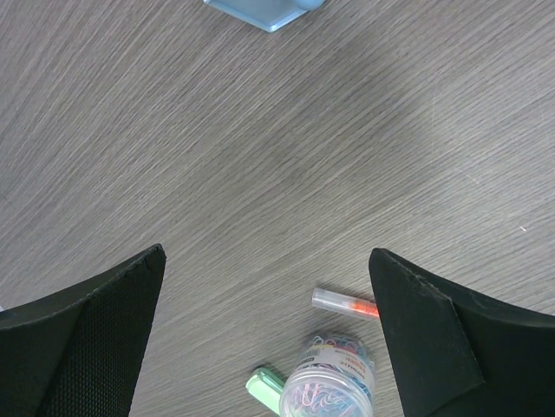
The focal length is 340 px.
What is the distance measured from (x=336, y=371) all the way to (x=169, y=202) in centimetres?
17.3

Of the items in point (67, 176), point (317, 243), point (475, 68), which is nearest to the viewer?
point (475, 68)

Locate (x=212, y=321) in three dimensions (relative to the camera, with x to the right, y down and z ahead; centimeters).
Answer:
(-5.5, 9.4, 28.9)

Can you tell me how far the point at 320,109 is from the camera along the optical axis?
21.5cm

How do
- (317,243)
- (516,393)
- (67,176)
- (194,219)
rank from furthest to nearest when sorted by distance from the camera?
(67,176)
(194,219)
(317,243)
(516,393)

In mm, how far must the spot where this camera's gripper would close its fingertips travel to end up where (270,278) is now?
115

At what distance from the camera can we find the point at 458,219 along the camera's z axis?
0.207 meters

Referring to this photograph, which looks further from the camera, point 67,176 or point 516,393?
point 67,176

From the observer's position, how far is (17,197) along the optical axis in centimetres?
32.3

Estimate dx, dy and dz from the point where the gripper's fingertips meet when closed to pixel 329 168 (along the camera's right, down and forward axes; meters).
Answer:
(0.037, -0.046, 0.074)

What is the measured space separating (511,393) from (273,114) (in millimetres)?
194

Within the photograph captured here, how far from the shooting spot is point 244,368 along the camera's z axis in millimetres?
292

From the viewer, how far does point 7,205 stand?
0.330m

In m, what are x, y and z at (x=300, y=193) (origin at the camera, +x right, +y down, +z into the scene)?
(0.015, -0.012, 0.234)

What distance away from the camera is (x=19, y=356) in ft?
0.207

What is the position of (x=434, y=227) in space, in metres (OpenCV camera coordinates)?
(0.098, 0.010, 0.213)

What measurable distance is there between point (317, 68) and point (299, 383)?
200 millimetres

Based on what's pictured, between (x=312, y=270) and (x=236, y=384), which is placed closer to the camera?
(x=312, y=270)

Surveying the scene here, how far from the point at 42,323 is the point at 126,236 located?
238mm

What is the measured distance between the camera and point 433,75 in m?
0.191

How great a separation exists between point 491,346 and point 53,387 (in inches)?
3.67

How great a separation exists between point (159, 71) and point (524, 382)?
25.8cm

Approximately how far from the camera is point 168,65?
239mm

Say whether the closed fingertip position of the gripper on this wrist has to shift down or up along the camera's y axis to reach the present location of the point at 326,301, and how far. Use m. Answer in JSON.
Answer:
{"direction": "down", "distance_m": 0.046}

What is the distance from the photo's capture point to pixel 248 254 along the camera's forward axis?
260 mm

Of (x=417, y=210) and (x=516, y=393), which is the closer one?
(x=516, y=393)

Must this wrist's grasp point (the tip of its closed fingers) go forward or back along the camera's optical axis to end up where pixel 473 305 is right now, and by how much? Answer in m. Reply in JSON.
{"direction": "back", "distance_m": 0.067}
